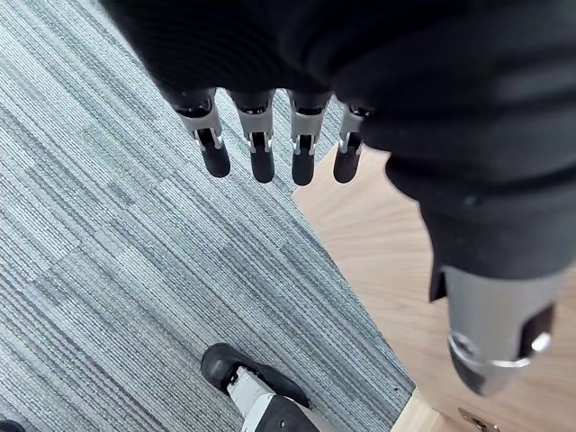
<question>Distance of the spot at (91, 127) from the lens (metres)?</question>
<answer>0.450 m.</answer>
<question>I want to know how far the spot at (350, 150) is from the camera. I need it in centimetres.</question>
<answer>14.5 cm.</answer>
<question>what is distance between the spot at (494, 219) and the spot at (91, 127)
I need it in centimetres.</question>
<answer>57.2 cm.</answer>
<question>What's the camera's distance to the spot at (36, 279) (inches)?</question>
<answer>15.9 in.</answer>
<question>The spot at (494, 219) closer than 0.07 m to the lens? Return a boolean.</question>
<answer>True</answer>
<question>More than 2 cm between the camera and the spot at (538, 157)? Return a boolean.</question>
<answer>True</answer>
